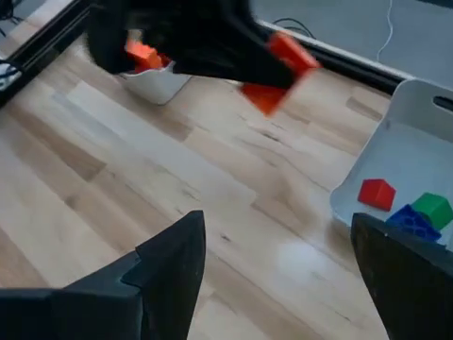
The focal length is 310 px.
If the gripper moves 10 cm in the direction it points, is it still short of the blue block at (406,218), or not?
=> yes
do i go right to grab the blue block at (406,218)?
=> yes
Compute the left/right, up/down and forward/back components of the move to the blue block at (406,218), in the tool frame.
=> right by 16.2 cm, then down by 11.4 cm, then forward by 20.9 cm
